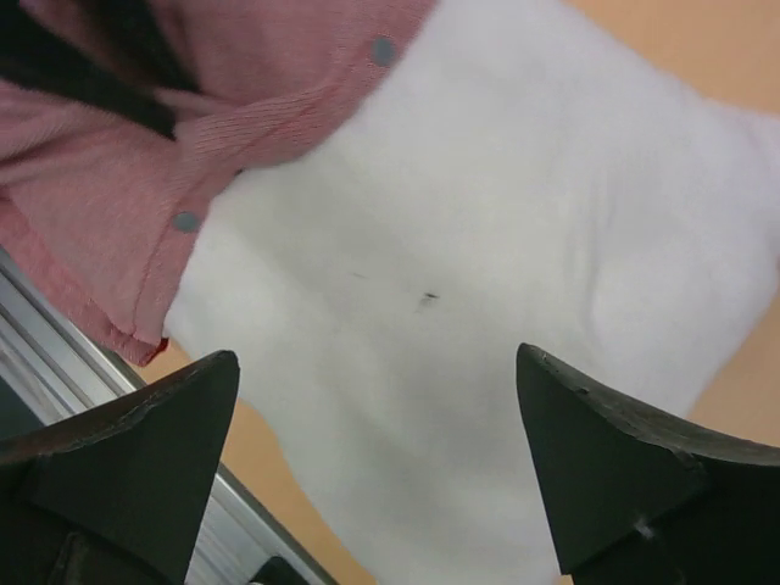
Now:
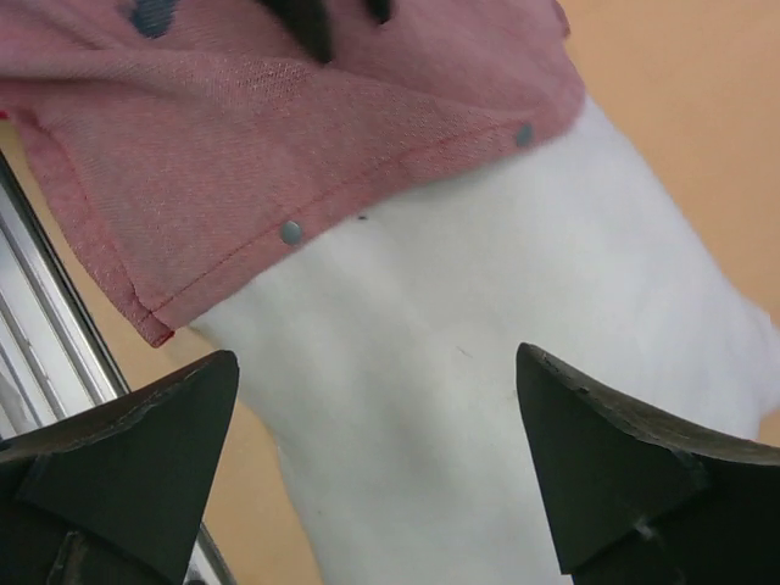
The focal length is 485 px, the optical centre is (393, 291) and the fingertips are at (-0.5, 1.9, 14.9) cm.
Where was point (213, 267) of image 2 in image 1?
[142, 284]
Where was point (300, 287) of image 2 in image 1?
[216, 272]
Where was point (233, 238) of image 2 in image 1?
[146, 252]
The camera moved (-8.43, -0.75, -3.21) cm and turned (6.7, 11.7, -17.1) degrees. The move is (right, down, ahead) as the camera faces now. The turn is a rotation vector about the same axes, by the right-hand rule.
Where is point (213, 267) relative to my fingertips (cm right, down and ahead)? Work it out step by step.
Same point in image 1: (142, 284)
Lens distortion: small
Corrected for the turn = (142, 284) rotated by (-6.7, -11.7, 17.1) degrees = (9, 243)
Disparity in x = 9 - 213 = -204 px
Pixels from centre = 9 - 393 = -384 px
Depth = (focal length * move right - pixels from centre * move ahead) / disparity = (485 * (-8.43) - (-384) * (-3.21)) / (-204) = (-4088.55 - 1232.64) / (-204) = -5321.19 / (-204) = 26.1 cm
Right of the camera = (x - centre x) * depth / focal length = (213 - 393) * 26.1 / 485 = -9.7 cm
Down from the camera = (y - centre y) * depth / focal length = (267 - 291) * 26.1 / 485 = -1.3 cm
From the fingertips = (right, down, depth) - fingertips = (-9.7, -1.3, 26.1) - (-0.5, 1.9, 14.9) = (-9.2, -3.2, 11.2) cm
Between the fingers? no
